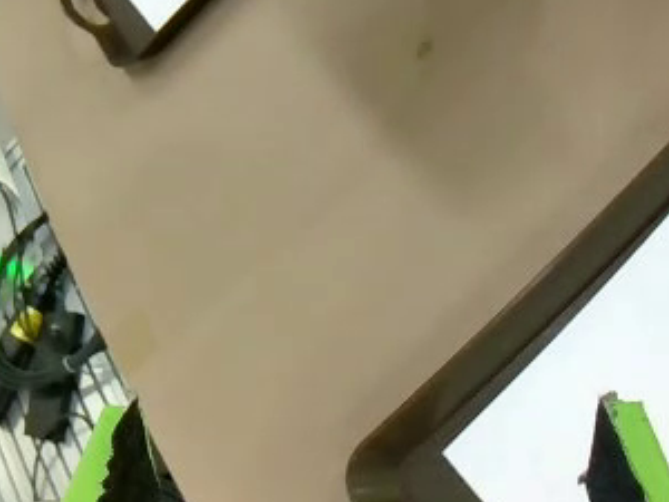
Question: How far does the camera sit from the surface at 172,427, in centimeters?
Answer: 60.9 centimeters.

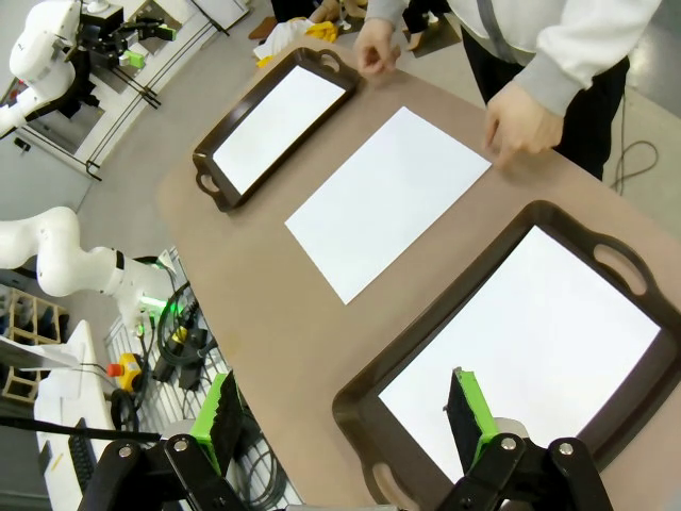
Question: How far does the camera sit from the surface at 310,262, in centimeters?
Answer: 61.4 centimeters.

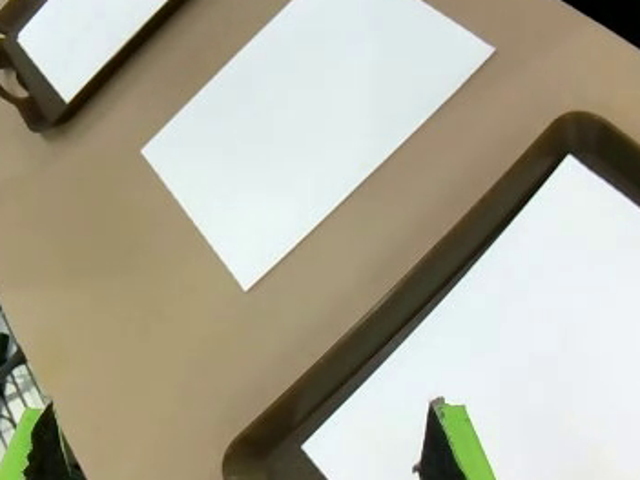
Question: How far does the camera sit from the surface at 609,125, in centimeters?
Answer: 44.9 centimeters.

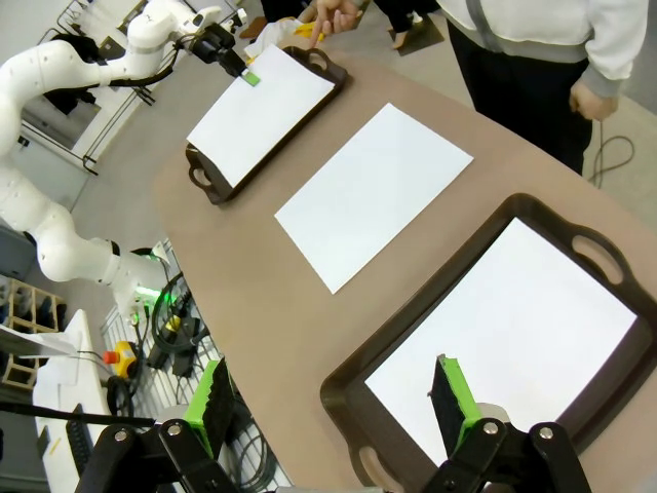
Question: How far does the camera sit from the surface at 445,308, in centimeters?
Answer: 45.8 centimeters.

